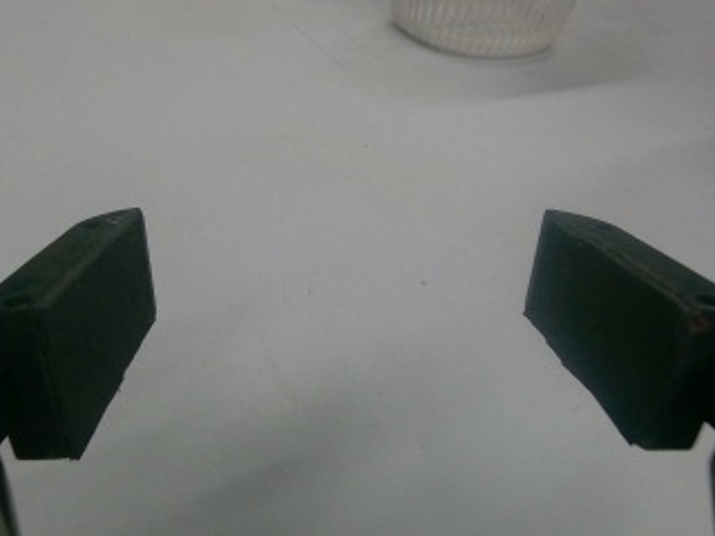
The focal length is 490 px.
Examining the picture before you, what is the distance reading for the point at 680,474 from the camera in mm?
143

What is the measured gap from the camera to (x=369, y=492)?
12.3cm

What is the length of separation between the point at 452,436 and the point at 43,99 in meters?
0.232

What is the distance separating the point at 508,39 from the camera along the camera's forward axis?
0.322 meters

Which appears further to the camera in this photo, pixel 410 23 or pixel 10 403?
pixel 410 23

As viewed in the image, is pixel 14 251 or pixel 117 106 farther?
pixel 117 106

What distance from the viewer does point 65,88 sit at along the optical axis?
22.7 centimetres

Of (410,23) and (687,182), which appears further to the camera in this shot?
(410,23)

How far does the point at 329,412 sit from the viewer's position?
0.136 m

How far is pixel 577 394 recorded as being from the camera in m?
0.156

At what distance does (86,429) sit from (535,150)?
0.244 meters

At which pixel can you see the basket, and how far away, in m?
(481, 25), 0.310 m

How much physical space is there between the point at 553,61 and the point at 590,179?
0.473 feet

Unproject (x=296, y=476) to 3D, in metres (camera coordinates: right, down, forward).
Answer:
(-0.016, 0.053, 0.122)

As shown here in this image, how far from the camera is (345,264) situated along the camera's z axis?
17.7 centimetres

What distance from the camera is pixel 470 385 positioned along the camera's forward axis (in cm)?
15.1

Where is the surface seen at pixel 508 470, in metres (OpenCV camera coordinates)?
(0.040, 0.055, 0.134)
